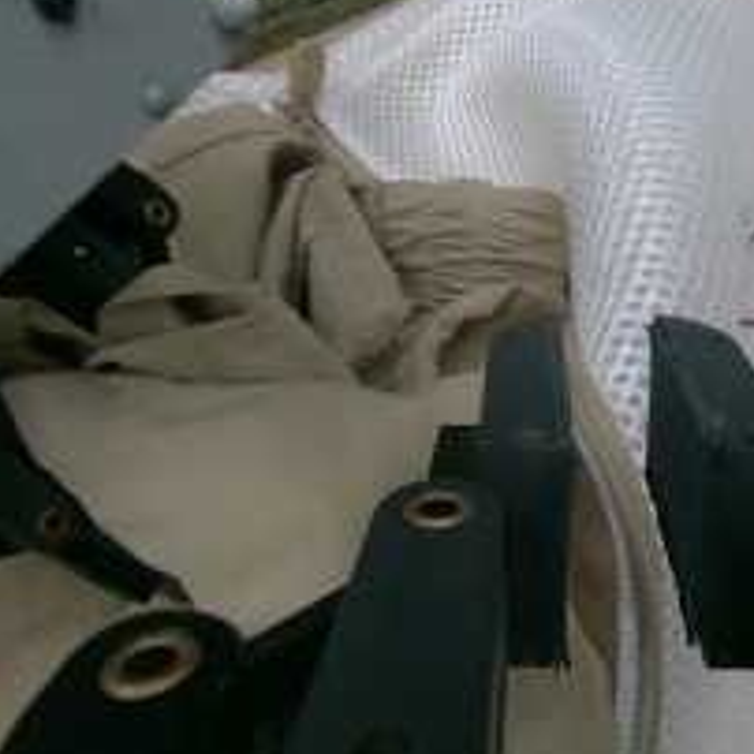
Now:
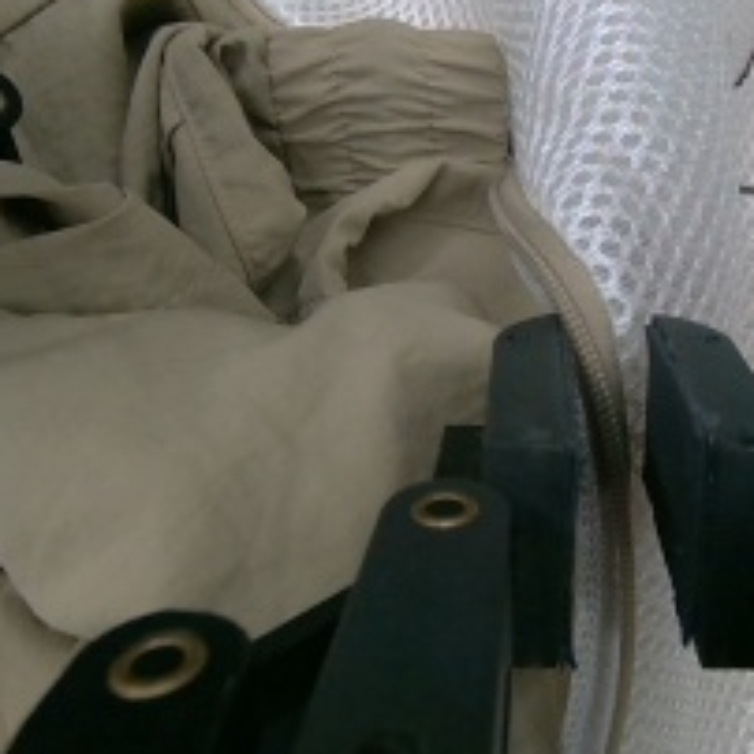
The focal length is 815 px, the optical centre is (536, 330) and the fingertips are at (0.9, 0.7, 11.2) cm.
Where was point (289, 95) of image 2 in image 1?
[395, 228]
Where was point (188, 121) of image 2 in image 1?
[324, 232]
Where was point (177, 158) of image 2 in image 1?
[311, 262]
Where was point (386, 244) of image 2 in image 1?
[470, 347]
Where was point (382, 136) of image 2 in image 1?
[466, 263]
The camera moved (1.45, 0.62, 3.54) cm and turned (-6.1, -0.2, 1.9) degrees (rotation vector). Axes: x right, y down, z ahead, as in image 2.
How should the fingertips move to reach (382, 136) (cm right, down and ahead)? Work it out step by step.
In image 1: (466, 263)
Lens distortion: small
With the camera's turn undone = (466, 263) rotated by (6.1, 0.2, -1.9) degrees = (464, 177)
Parallax in x = 464 - 382 = 82 px
Pixels from centre = 464 - 536 = -72 px
Depth = (focal length · move right - pixels from centre · move ahead) / parallax = (815 · 1.45 - (-72) · 3.54) / 82 = (1181.75 - (-254.88)) / 82 = 1436.63 / 82 = 17.5 cm
Right of the camera = (x - centre x) · depth / focal length = (382 - 536) · 17.5 / 815 = -3.3 cm
Down from the camera = (y - centre y) · depth / focal length = (136 - 330) · 17.5 / 815 = -4.2 cm
Offset = (right, down, depth) - fingertips = (-3.3, -4.2, 17.5) - (0.9, 0.7, 11.2) = (-4.2, -4.9, 6.3) cm
Would closing now pinch that exact spot? no
